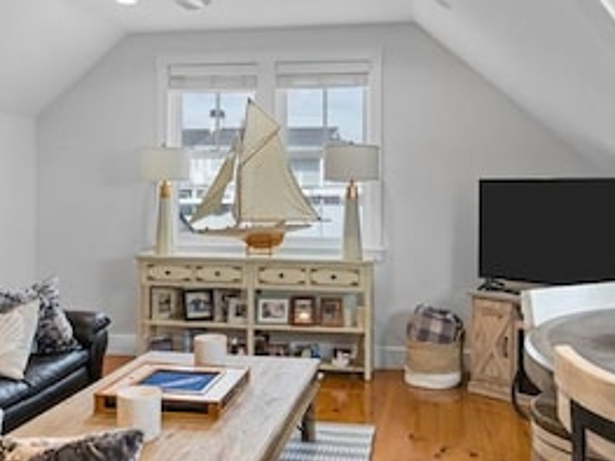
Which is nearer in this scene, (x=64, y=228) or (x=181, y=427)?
(x=181, y=427)

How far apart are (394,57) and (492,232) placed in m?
1.45

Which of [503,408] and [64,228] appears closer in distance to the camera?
[503,408]

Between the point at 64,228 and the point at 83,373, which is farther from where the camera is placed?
the point at 64,228

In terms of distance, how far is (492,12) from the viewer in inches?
125

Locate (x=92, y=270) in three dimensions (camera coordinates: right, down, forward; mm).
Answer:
(-1655, 291, 5487)

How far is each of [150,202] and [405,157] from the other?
1.95 m

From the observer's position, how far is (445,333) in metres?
4.53

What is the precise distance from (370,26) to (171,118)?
1639mm

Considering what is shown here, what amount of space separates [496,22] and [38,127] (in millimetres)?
3778

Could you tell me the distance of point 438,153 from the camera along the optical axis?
493cm

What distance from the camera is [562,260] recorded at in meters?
4.16

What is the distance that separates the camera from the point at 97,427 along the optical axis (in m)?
2.41

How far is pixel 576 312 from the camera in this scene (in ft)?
6.79

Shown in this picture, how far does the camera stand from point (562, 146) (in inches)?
187

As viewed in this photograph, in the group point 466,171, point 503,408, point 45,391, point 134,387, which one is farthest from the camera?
point 466,171

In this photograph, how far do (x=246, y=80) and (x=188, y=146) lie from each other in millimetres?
677

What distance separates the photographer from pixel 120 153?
17.7ft

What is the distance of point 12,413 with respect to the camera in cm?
309

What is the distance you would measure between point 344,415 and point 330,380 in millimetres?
736

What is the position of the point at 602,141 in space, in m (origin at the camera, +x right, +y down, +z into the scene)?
(1.62, -0.50, 3.81)

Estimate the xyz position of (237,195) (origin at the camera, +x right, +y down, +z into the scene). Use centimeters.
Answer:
(-31, -16, 315)

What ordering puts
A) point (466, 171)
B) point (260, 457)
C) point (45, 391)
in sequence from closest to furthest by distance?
point (260, 457) → point (45, 391) → point (466, 171)
